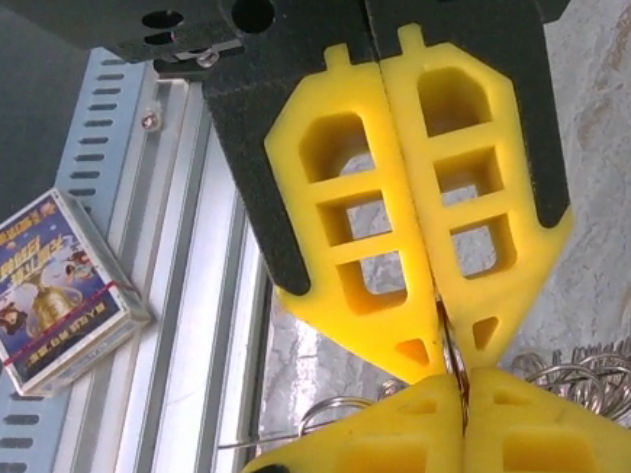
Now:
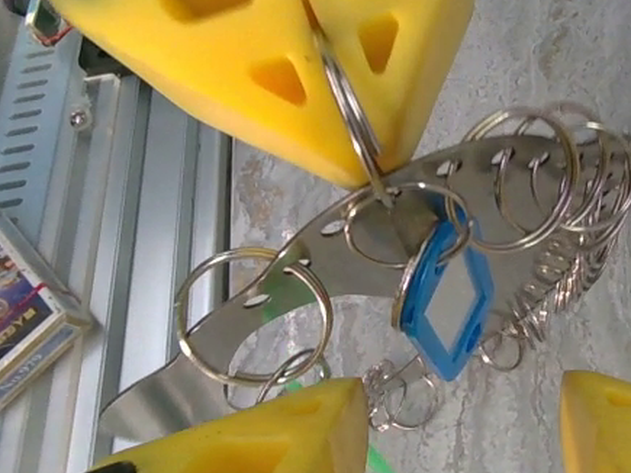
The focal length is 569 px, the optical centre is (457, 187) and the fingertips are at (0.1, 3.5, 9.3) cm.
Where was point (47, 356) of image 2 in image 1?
[111, 343]
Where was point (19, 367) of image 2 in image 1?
[89, 352]
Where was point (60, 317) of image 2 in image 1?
[125, 315]
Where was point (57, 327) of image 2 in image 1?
[122, 322]
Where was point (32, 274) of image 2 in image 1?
[104, 271]
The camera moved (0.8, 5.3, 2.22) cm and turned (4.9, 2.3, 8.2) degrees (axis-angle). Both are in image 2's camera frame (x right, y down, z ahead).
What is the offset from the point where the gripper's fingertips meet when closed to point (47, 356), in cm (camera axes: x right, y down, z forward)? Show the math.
Match in image 1: (111, 343)
Lens distortion: small
With the camera's turn undone = (111, 343) rotated by (-4.9, -2.3, -8.2) degrees = (98, 454)
Disparity in y = 454 − 356 = 98 px
Pixels from centre = 454 − 187 = 267 px
Depth = (focal length × move down − pixels from centre × move ahead) ÷ disparity = (569 × 5.3 − 267 × 2.22) ÷ 98 = (3015.7 − 592.74) ÷ 98 = 2422.96 ÷ 98 = 24.7 cm
Right of the camera ≈ -18.1 cm
Down from the camera ≈ 7.5 cm
From the fingertips = (right, down, depth) − fingertips = (-18.1, 7.5, 24.7) − (0.1, 3.5, 9.3) = (-18.2, 4.0, 15.4) cm
Between the fingers? no
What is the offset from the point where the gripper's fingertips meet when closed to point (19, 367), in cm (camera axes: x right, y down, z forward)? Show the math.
Match in image 1: (89, 352)
Lens distortion: small
With the camera's turn undone = (89, 352) rotated by (-4.9, -2.3, -8.2) degrees = (75, 468)
Disparity in y = 468 − 367 = 101 px
Pixels from centre = 468 − 187 = 281 px
Depth = (focal length × move down − pixels from centre × move ahead) ÷ disparity = (569 × 5.3 − 281 × 2.22) ÷ 101 = (3015.7 − 623.82) ÷ 101 = 2391.88 ÷ 101 = 23.7 cm
Right of the camera ≈ -18.5 cm
Down from the camera ≈ 7.6 cm
From the fingertips = (right, down, depth) − fingertips = (-18.5, 7.6, 23.7) − (0.1, 3.5, 9.3) = (-18.6, 4.1, 14.4) cm
Between the fingers? no
